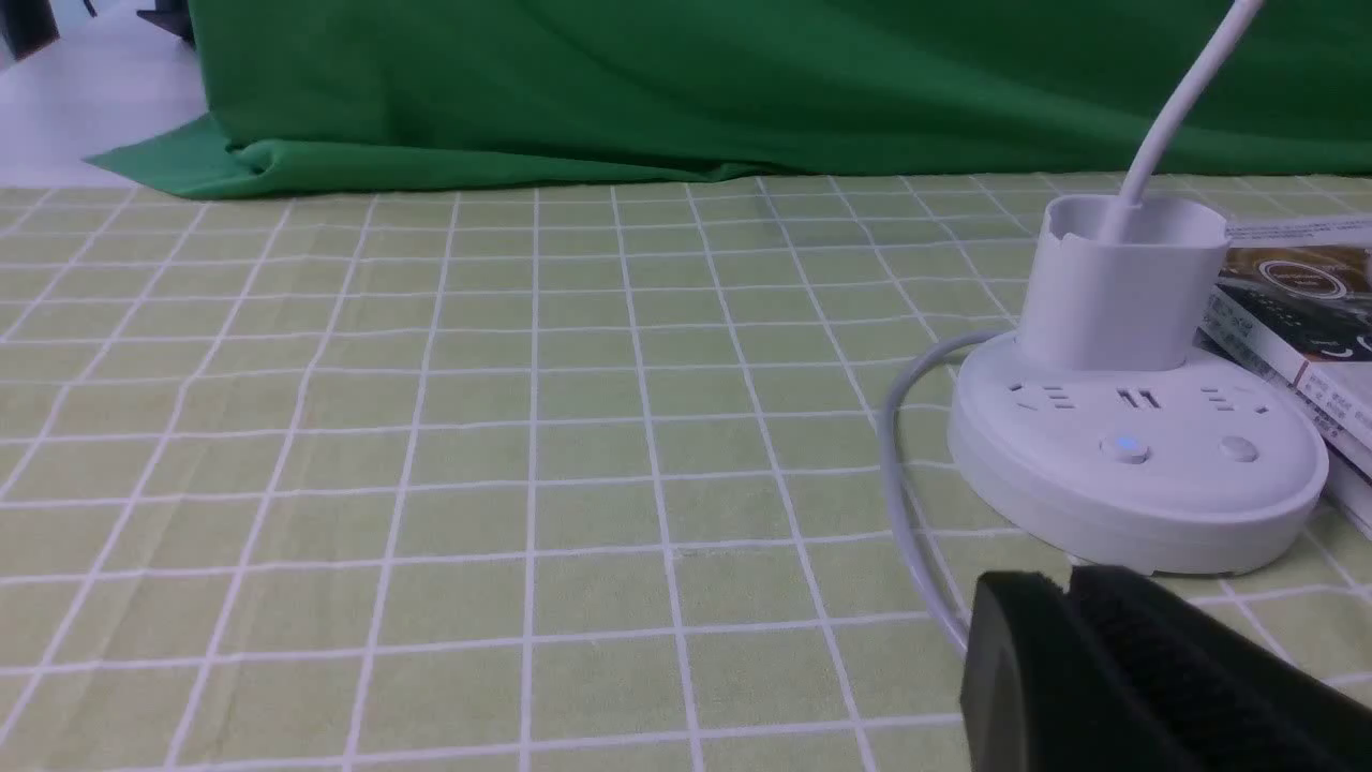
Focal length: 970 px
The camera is 0.236 metres above the tabletop.
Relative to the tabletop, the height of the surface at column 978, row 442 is 0.020 metres.
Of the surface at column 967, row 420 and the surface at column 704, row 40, the surface at column 967, row 420 is lower.
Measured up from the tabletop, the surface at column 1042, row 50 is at 0.077 metres.
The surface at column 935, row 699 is 0.000 metres above the tabletop.
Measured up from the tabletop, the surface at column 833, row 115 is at 0.040 metres.
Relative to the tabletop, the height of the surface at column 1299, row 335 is 0.036 metres.
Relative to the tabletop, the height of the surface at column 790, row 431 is 0.000 metres.
